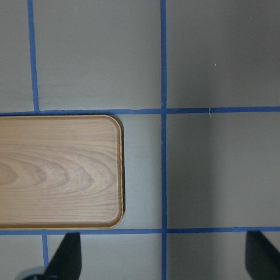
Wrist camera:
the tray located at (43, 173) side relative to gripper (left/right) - Left
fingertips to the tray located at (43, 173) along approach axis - 36.5 centimeters
